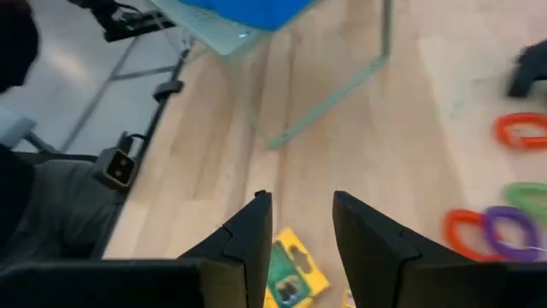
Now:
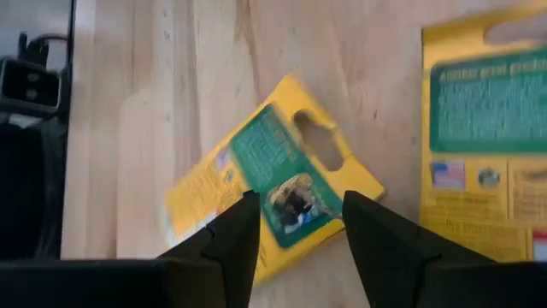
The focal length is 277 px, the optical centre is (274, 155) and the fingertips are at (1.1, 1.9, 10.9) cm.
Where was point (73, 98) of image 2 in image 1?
[137, 181]
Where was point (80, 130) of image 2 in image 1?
[138, 206]
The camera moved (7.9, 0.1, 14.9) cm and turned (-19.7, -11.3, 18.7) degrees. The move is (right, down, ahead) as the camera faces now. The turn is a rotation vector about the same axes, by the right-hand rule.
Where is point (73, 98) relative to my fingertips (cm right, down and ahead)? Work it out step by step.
In image 1: (137, 181)
Lens distortion: small
With the camera's turn undone = (137, 181) rotated by (19.7, 11.3, -18.7) degrees = (198, 119)
Shift in x = 198 − 73 = 125 px
Pixels from centre = 198 − 274 = -76 px
Depth = (focal length × move right − pixels from centre × move ahead) ÷ shift = (277 × 7.9 − (-76) × 14.9) ÷ 125 = (2188.3 − (-1132.4)) ÷ 125 = 3320.7 ÷ 125 = 26.6 cm
Right of the camera ≈ -19.6 cm
Down from the camera ≈ -5.5 cm
Offset = (right, down, depth) − fingertips = (-19.6, -5.5, 26.6) − (1.1, 1.9, 10.9) = (-20.7, -7.4, 15.7) cm
If I closed now, would that point be between the fingertips? no
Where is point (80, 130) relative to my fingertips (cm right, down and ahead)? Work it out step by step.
In image 1: (138, 206)
Lens distortion: small
With the camera's turn undone = (138, 206) rotated by (19.7, 11.3, -18.7) degrees = (209, 140)
Shift in x = 209 − 80 = 129 px
Pixels from centre = 209 − 274 = -65 px
Depth = (focal length × move right − pixels from centre × move ahead) ÷ shift = (277 × 7.9 − (-65) × 14.9) ÷ 129 = (2188.3 − (-968.5)) ÷ 129 = 3156.8 ÷ 129 = 24.5 cm
Right of the camera ≈ -17.4 cm
Down from the camera ≈ -2.3 cm
Offset = (right, down, depth) − fingertips = (-17.4, -2.3, 24.5) − (1.1, 1.9, 10.9) = (-18.5, -4.2, 13.6) cm
If I closed now, would that point be between the fingertips? no
